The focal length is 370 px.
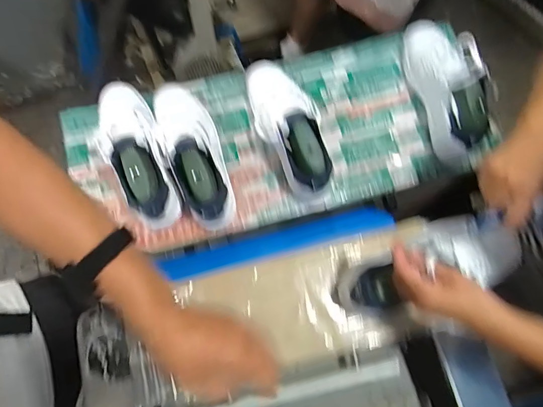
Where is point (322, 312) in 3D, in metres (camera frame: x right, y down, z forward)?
(0.078, 0.167, 0.562)

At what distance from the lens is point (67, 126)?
28.14 inches

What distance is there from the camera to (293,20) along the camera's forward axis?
1.45m

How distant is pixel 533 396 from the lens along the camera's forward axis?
110.0cm

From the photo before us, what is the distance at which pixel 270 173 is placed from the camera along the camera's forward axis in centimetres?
70.4

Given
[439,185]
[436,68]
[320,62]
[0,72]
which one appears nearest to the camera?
[436,68]

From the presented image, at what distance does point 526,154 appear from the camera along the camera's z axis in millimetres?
433

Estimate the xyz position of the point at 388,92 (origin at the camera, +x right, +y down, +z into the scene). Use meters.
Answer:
(0.238, -0.227, 0.751)

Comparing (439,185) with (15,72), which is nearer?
(439,185)

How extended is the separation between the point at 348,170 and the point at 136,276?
46.1 centimetres

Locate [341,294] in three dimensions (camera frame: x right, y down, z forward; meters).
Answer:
(0.107, 0.140, 0.565)

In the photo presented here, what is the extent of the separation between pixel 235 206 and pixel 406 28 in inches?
19.38

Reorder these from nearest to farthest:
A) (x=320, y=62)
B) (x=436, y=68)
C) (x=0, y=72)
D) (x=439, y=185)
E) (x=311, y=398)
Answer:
(x=311, y=398)
(x=436, y=68)
(x=320, y=62)
(x=439, y=185)
(x=0, y=72)

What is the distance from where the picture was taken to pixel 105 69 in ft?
3.25

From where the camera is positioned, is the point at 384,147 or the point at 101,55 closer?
the point at 384,147

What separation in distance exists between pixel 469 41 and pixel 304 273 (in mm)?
488

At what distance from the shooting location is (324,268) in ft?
1.88

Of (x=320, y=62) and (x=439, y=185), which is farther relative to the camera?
(x=439, y=185)

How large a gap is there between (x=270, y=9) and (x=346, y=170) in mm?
980

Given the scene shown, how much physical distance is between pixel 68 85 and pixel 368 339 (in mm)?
1500

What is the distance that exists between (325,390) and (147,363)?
0.850 ft

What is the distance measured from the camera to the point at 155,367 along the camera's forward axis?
520 mm

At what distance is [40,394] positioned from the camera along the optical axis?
1.697 feet
